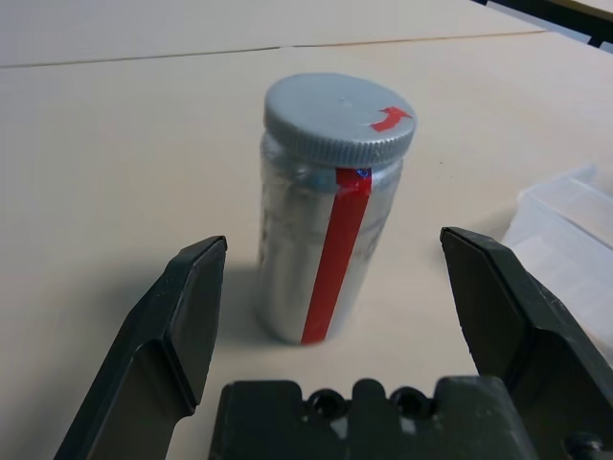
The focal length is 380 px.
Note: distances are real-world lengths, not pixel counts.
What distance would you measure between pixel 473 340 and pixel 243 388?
65 millimetres

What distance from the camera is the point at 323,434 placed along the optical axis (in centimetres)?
5.8

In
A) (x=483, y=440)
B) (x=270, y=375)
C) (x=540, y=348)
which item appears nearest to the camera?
(x=483, y=440)

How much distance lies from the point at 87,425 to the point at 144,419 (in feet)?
0.05

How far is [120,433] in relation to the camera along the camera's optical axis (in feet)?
0.22

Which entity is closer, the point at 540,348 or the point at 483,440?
the point at 483,440

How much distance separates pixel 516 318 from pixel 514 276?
1.2cm

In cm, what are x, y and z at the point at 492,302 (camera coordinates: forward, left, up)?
(9.1, -4.4, -1.7)

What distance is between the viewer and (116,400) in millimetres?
67

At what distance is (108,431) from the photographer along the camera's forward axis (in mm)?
64

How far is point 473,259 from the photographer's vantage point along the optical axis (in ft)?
0.33

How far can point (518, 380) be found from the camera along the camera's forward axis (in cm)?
8.2

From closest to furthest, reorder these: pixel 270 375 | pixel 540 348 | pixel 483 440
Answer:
1. pixel 483 440
2. pixel 540 348
3. pixel 270 375

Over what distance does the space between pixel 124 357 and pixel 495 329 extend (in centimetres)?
8.1

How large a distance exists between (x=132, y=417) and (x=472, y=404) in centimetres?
6.1

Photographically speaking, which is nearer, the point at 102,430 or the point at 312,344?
the point at 102,430

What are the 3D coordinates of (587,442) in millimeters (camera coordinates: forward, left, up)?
(59, -44, -33)

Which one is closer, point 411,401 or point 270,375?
point 411,401

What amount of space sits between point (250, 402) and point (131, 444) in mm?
28

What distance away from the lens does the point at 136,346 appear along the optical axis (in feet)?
0.25

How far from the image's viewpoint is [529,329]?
0.08 meters

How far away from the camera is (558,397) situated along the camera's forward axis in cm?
7.2

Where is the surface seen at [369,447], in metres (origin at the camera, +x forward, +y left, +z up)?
(0.056, -0.009, -0.032)
